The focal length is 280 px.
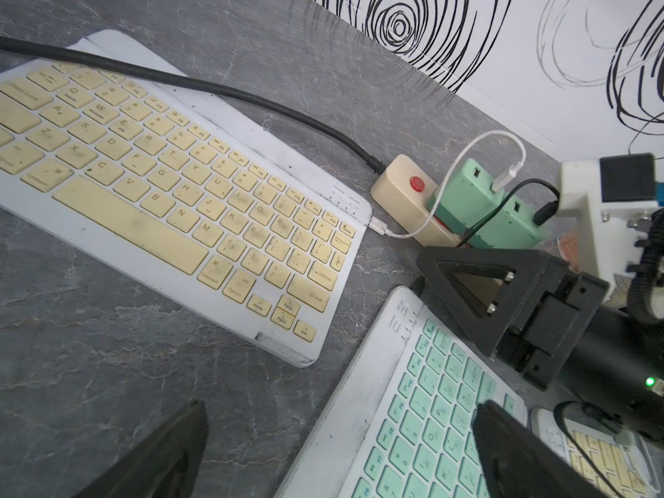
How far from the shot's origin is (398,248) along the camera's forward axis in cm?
25.6

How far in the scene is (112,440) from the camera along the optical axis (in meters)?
0.13

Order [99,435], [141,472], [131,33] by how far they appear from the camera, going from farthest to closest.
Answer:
[131,33], [99,435], [141,472]

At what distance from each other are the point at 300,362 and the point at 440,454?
11.2 centimetres

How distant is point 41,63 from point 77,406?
0.21 metres

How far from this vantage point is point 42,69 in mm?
189

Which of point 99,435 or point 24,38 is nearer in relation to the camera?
point 99,435

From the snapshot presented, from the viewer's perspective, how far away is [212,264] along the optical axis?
177mm

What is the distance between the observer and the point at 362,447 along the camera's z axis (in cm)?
16.7

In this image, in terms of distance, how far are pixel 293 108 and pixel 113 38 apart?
143mm

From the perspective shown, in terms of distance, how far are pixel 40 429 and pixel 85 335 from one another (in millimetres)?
38

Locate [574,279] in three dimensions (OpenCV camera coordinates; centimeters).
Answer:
(13.5, 1.6, 14.9)

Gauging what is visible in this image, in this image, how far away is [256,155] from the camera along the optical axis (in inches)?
8.99

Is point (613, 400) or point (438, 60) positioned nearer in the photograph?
point (613, 400)

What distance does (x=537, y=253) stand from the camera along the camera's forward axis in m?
0.15

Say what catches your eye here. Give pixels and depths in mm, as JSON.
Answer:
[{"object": "power strip", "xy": [395, 180], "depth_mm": 248}]

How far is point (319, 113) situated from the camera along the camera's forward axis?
0.29 m

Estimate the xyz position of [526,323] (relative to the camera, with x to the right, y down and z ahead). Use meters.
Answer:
(0.110, 0.039, 0.153)
